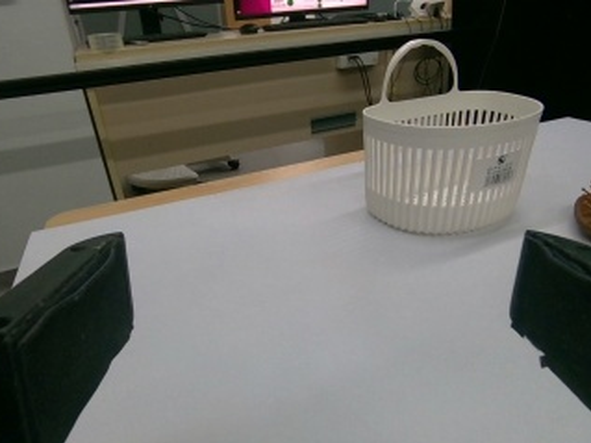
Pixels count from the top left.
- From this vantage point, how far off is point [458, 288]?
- About 1.0 ft.
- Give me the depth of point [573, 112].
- It's 4.7 ft away.
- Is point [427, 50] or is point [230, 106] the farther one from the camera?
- Point [427, 50].
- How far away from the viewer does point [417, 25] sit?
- Somewhere near 5.4 ft.
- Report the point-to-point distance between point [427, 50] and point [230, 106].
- Roughly 2.9 ft in a straight line.
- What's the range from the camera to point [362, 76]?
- 5.4 ft.
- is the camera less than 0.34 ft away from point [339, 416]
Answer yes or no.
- No
